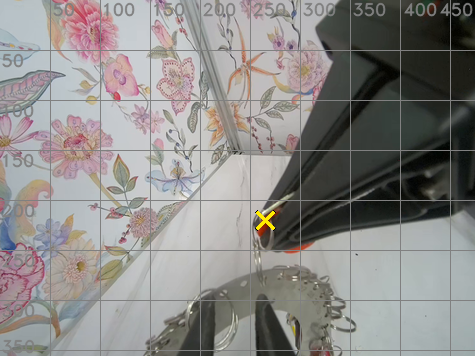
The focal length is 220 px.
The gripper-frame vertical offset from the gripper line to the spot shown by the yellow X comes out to 3.0 centimeters up.
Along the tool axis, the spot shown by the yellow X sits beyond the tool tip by 2.0 centimeters.
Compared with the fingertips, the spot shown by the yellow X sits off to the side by 1.5 centimeters to the right.
